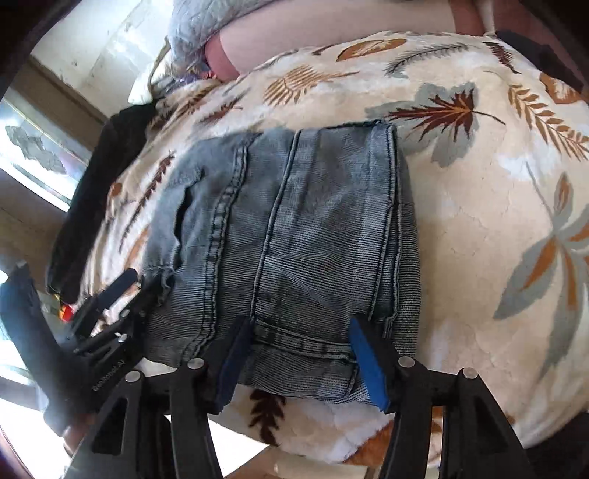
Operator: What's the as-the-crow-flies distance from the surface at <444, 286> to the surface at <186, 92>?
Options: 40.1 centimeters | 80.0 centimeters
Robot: 80.0 centimeters
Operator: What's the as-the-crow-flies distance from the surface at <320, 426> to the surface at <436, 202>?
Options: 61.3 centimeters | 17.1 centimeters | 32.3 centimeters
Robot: 17.1 centimeters
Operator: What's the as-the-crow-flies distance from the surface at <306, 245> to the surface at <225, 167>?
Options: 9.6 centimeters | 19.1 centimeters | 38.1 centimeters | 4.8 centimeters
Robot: 9.6 centimeters
